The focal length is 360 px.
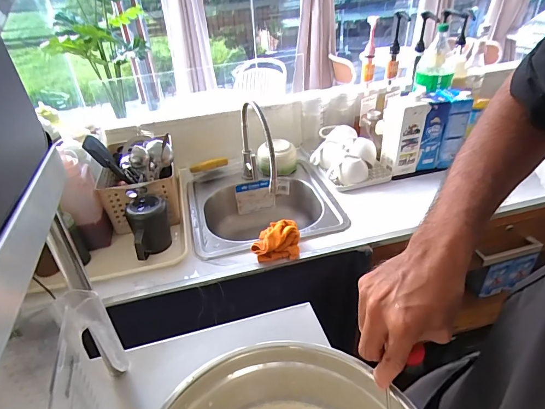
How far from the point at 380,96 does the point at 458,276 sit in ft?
2.871

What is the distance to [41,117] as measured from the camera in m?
0.802

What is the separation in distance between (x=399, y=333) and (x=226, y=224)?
74.0 cm

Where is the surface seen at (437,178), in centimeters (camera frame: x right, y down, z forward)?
(44.9, -7.1, 98.0)

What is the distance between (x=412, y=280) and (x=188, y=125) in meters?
0.832

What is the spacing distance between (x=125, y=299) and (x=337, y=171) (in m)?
0.600

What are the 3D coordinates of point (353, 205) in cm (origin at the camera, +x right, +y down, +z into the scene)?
(20.7, 0.2, 91.6)

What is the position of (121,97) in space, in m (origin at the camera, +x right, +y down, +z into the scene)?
(-0.890, -0.633, 2.070)

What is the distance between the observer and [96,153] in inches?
28.63

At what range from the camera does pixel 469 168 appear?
36.7 cm

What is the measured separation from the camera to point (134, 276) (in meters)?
0.721

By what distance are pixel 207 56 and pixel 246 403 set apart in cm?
219.8

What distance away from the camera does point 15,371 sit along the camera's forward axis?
38.9 cm

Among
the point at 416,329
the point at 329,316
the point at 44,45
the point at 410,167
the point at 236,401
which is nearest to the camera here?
the point at 416,329

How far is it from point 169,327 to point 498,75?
1218 millimetres

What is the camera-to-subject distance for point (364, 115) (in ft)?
3.519

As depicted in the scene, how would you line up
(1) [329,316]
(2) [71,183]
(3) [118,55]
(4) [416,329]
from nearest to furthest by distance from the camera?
(4) [416,329], (2) [71,183], (1) [329,316], (3) [118,55]

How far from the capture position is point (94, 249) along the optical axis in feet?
2.579

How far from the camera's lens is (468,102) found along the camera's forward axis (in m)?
0.917

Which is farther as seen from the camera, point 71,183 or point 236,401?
point 71,183

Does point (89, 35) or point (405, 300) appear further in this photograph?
point (89, 35)

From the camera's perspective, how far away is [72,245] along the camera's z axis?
41.7 centimetres

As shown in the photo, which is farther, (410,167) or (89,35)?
(89,35)
